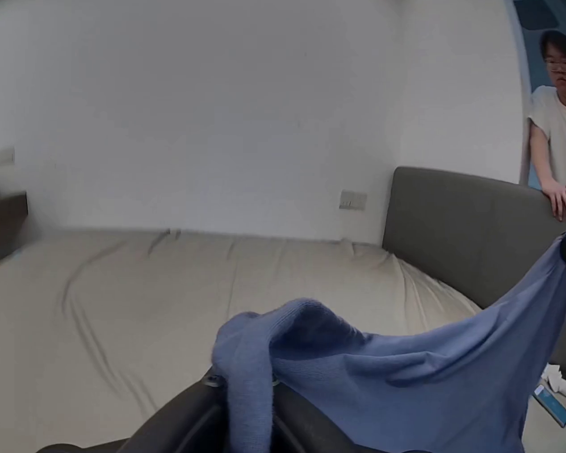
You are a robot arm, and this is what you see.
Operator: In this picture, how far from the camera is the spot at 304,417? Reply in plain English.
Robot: The depth is 6.4 cm.
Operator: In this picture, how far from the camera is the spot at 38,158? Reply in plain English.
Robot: The depth is 97.2 cm.
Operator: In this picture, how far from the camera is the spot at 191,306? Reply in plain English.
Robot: The depth is 64.8 cm.
